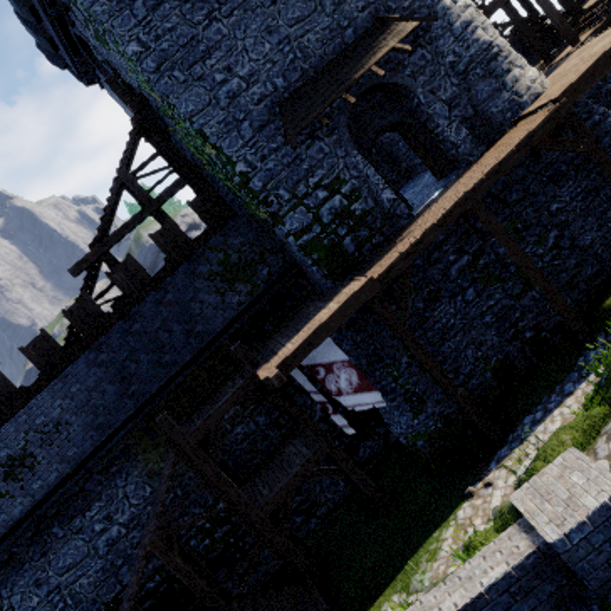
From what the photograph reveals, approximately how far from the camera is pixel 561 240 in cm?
1852

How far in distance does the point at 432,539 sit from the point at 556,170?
1252 centimetres

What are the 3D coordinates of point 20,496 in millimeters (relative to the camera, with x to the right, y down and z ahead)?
(-9363, 6238, 16949)

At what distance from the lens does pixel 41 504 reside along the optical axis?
17.2m

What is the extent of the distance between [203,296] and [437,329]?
7961 millimetres

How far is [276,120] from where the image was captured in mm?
17293

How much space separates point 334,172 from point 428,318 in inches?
223

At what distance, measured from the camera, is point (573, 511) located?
6.02 m

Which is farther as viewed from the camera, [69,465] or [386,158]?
[386,158]

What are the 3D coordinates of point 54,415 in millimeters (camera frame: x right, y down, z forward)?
(-8406, 3661, 17298)

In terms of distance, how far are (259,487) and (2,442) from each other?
8.52 meters

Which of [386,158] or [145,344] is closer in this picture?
[145,344]

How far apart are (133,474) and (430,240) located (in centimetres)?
1260

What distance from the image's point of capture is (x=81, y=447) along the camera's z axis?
17.5 metres

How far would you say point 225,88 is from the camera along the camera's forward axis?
1695cm

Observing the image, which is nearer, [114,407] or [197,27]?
[197,27]

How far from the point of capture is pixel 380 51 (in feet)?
56.9

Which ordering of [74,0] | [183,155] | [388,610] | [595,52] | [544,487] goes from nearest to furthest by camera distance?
[544,487]
[388,610]
[74,0]
[595,52]
[183,155]

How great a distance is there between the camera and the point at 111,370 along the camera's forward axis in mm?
17831

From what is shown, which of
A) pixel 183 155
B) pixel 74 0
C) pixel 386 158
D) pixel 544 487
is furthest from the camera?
pixel 386 158

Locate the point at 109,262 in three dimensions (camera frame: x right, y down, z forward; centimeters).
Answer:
(-733, -159, 1942)

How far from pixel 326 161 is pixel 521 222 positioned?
6778mm

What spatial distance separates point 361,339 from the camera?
17.2 meters
